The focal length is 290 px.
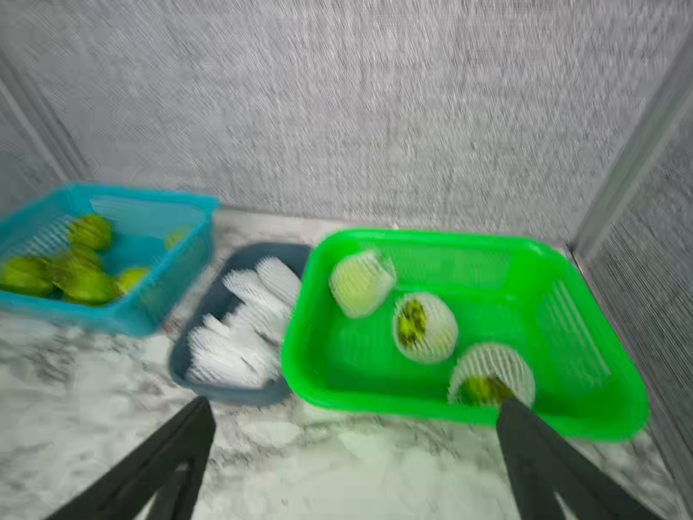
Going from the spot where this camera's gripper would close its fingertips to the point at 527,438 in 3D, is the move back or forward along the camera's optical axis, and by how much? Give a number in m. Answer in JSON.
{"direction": "back", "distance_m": 0.017}

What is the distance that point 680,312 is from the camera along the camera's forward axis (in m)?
0.393

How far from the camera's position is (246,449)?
35.9 cm

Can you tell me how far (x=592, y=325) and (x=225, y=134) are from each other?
69.4 centimetres

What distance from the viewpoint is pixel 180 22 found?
0.503 metres

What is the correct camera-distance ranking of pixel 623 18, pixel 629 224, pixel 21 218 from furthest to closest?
pixel 21 218 → pixel 629 224 → pixel 623 18

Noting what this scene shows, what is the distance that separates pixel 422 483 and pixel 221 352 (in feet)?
0.904

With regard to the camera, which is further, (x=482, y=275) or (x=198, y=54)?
(x=198, y=54)

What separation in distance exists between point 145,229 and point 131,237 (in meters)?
0.049

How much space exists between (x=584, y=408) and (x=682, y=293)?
0.782 feet

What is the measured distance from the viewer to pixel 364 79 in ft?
1.576

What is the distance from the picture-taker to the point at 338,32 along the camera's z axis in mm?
449

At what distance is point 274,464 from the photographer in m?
0.347

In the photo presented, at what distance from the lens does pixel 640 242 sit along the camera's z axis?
1.526 feet

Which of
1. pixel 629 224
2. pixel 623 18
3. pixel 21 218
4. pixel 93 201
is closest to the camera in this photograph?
pixel 623 18

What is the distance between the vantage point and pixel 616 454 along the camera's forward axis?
0.330 meters

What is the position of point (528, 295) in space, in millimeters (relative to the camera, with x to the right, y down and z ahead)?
(291, 53, 452)

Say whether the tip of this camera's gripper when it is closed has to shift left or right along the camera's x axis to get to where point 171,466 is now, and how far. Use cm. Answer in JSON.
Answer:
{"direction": "left", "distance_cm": 5.1}

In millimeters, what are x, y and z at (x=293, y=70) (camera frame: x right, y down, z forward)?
(-92, -307, 503)

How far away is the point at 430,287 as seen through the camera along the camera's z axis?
49.2 cm

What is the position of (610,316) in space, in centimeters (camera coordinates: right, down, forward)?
(46.9, 9.3, 49.5)

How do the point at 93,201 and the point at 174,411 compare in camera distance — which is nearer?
the point at 174,411

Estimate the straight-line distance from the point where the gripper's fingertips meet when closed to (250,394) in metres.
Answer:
0.280

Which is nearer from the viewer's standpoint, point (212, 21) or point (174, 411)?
point (174, 411)

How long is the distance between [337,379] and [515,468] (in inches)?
13.34

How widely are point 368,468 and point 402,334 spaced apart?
14.8 cm

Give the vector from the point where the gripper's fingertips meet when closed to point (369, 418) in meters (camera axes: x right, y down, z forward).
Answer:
(0.024, 0.140, 0.279)
